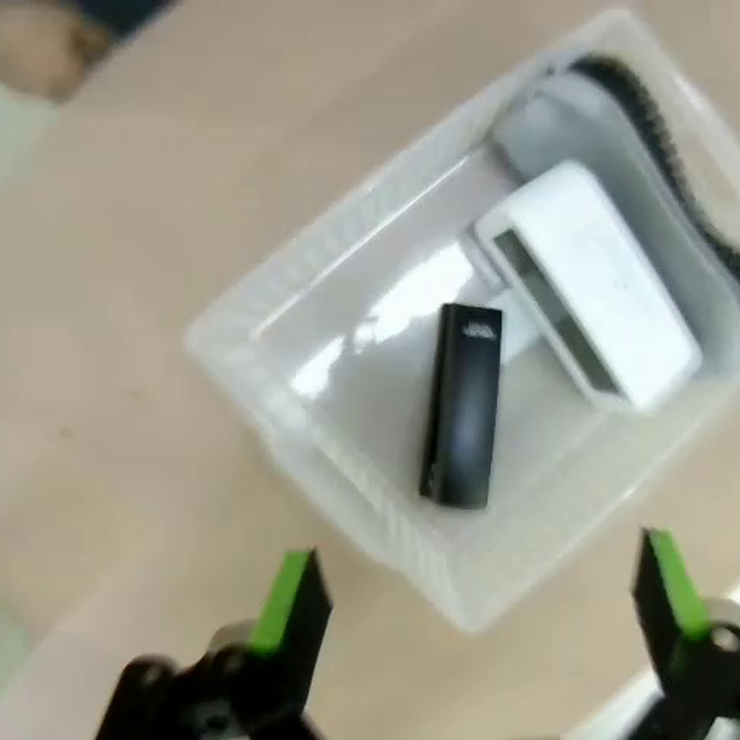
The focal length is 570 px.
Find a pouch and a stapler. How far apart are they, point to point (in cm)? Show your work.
Pouch: pixel (717, 300), depth ≈ 26.7 cm
Stapler: pixel (461, 405), depth ≈ 30.8 cm
Offset in the image plane ≈ 14.2 cm
Depth offset = 30.8 − 26.7 = 4.1 cm
Total distance = √(offset in the image plane² + depth offset²) = √(14.2² + 4.1²) = 14.8 cm
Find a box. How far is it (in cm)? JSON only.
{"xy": [591, 282], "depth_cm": 27.7}
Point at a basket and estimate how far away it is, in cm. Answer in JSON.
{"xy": [270, 353], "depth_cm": 33.0}
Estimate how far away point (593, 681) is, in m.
0.396
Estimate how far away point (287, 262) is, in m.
0.274
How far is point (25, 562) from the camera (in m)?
0.317
